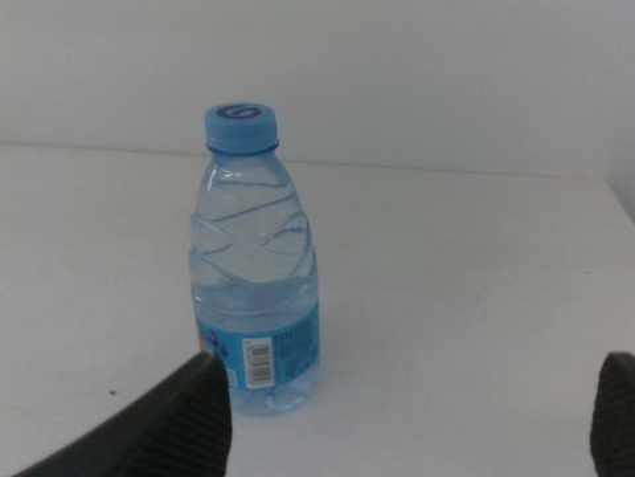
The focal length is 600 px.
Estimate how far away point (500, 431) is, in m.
0.34
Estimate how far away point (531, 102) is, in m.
0.61
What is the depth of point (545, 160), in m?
0.64
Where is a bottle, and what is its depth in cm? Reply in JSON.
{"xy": [253, 256], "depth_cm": 28.8}
